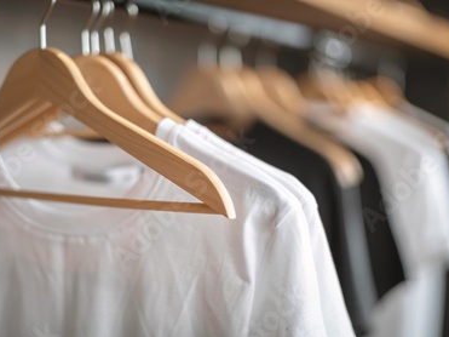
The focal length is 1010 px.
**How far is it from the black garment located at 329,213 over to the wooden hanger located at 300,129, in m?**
0.19

